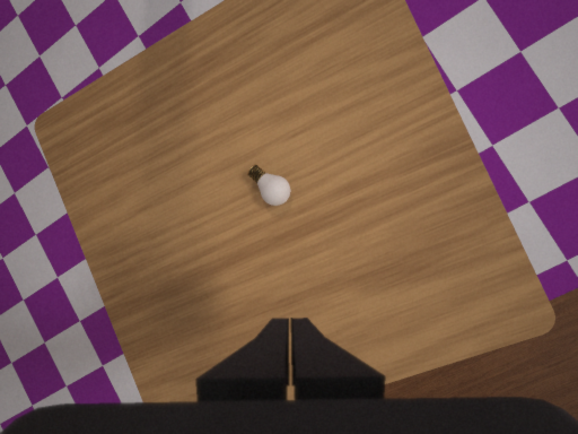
Describe the move, relative to the hand, that would put the fingertips at the bulb.
Answer: For the tool tip to get to the bulb, move it 16 millimeters to the left, 47 millimeters up and 150 millimeters forward.
Along the approach direction, how far must the gripper still advance to reach pixel [154, 350]?
Answer: Pixel [154, 350] lies ahead of the gripper tips, along the gripper axis, by 178 millimeters.
Which horizontal and vertical shift centers the end effector on pixel [154, 350]?
Answer: Pointing the fingers straight at pixel [154, 350] calls for a shift of 149 millimeters to the left and 136 millimeters down.
Looking at the gripper, is pixel [97, 257] off to its left or its right?
Answer: With respect to the fingers, pixel [97, 257] is located on the left.
Sideways adjustment for pixel [312, 242]?
Answer: Seen from the wrist camera, pixel [312, 242] is offset from the fingertips by 23 millimeters to the right.
